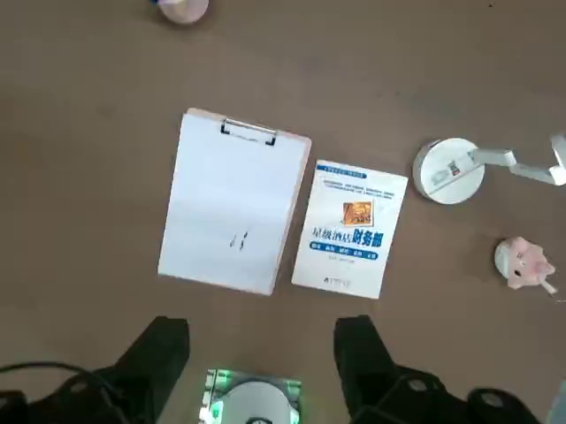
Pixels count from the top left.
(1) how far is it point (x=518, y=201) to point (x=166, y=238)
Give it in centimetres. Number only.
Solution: 67.4
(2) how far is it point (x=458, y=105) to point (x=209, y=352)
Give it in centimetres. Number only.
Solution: 67.2
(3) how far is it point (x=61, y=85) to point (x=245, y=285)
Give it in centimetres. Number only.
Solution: 47.2
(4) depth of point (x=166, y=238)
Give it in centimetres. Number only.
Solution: 63.2
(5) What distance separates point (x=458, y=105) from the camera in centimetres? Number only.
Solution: 60.8
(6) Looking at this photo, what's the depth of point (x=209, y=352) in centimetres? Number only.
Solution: 69.3
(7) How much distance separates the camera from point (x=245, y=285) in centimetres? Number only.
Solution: 66.1
